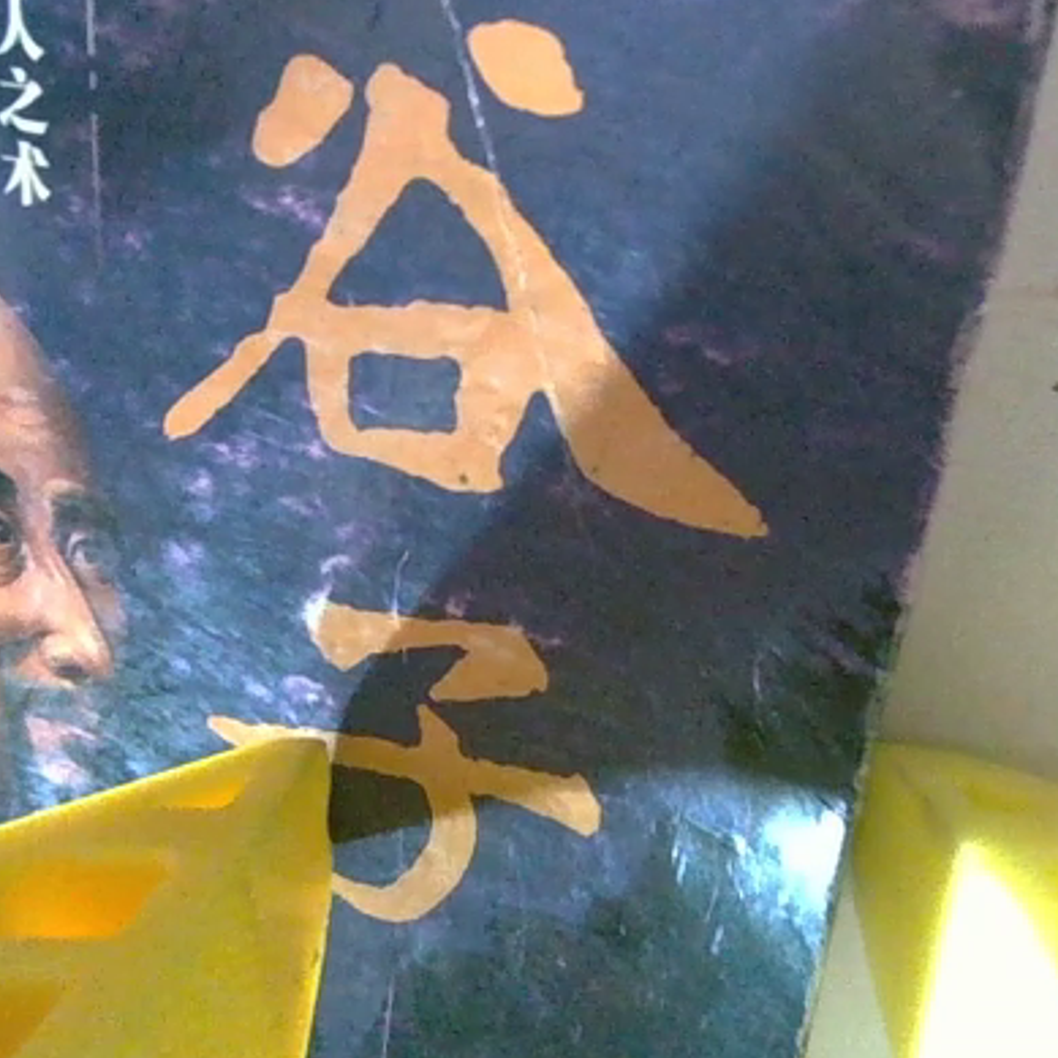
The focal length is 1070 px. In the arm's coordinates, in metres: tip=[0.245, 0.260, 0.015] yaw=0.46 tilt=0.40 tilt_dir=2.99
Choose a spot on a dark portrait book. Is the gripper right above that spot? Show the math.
Dark portrait book: at (360, 237)
Spot straight below the gripper: (602, 795)
Gap right in the picture ≈ -0.014 m
Gap up in the picture ≈ 0.049 m
Picture right, in the arm's axes = (cos(yaw), sin(yaw)) = (cos(0.46), sin(0.46)) = (0.896, 0.444)
Picture up, in the arm's axes = (-sin(yaw), cos(yaw)) = (-0.444, 0.896)
Move = gap right × picture right + gap up × picture up = -0.014 × (0.896, 0.444) + 0.049 × (-0.444, 0.896) = (-0.034, 0.038) m
Target = tip + move = (0.245, 0.260) + (-0.034, 0.038) = (0.211, 0.298) m
Distance to move = √((-0.034)² + 0.038²) = 0.051 m
Lined up (within 0.02 m)? 0.051 ≥ 0.02, so no
